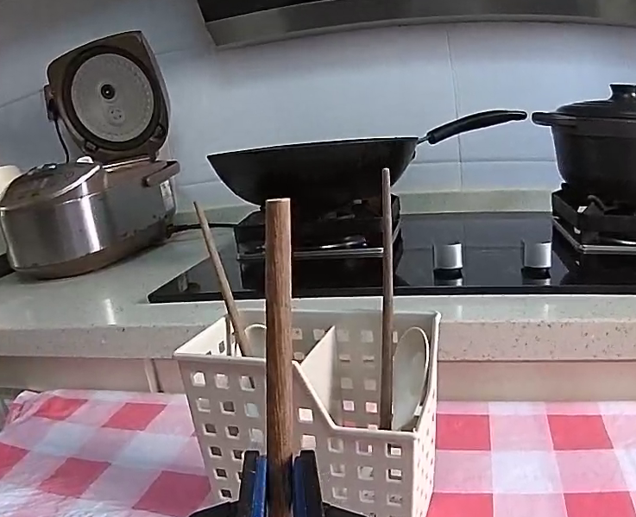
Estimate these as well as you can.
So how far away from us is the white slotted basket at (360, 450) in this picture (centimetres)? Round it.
Around 29 cm.
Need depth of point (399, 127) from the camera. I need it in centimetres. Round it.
Around 103 cm.
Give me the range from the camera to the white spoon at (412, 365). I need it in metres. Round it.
Around 0.34 m.
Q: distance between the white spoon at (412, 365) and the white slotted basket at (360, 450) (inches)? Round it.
Around 3 in.
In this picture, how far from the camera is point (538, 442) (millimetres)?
Around 422 mm.
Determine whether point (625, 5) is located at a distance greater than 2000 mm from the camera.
No.
